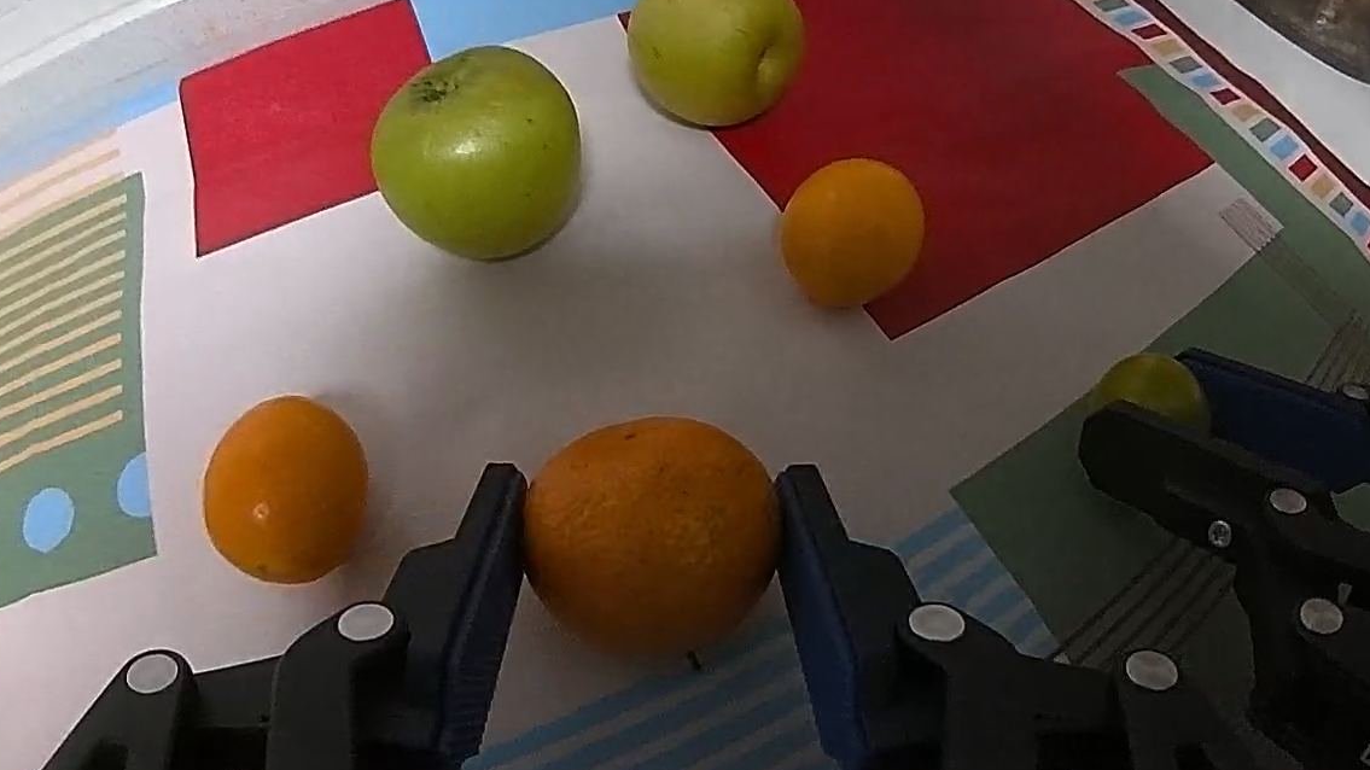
If this photo were rotated a quarter turn counterclockwise, would the green apple at pixel (474, 150) end up above or below the yellow-green apple at pixel (716, 39)? below
Someone says the yellow-green apple at pixel (716, 39) is nearer to the camera than the large orange at pixel (651, 532). Are they right? no
Which side of the yellow-green apple at pixel (716, 39), left or right from the camera's view, can a gripper come in from sideways with no risk of bumping the green apple at pixel (474, 150)? right
Would the camera flash's light be stronger by the time it reached the green apple at pixel (474, 150) than at the large orange at pixel (651, 532)? no
